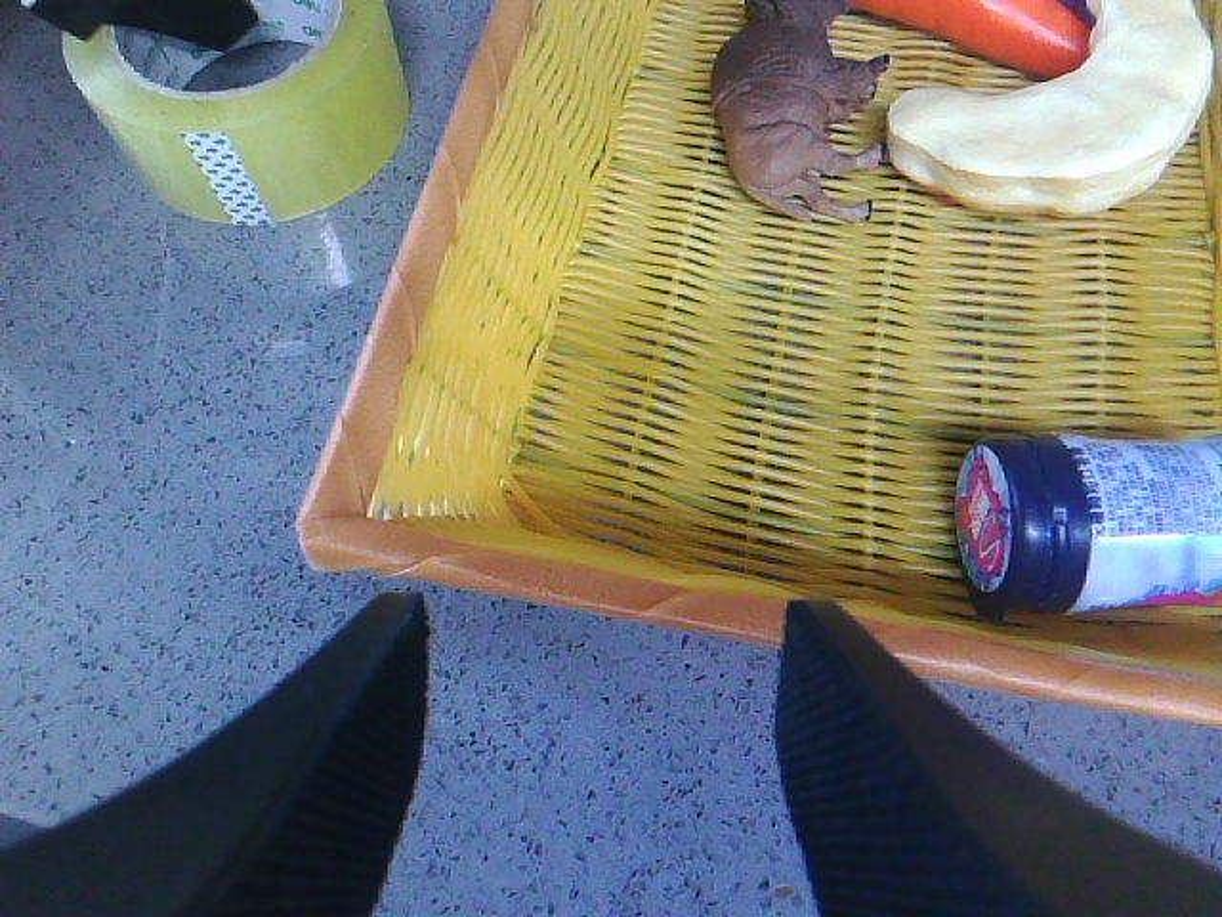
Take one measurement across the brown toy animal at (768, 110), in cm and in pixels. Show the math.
Real span ≈ 4.5 cm
Edge pixels: (715, 110), (858, 110)
Span in the image = 858 − 715 = 143 px
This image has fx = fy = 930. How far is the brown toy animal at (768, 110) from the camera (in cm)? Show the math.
Depth = focal length × real span / span in the image = 930 × 4.5 / 143 = 29.3 cm
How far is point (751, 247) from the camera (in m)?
0.291
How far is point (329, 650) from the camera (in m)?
0.096
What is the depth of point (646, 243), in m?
0.292
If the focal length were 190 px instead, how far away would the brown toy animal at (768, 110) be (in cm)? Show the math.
Depth = focal length × real span / span in the image = 190 × 4.5 / 143 = 6.0 cm
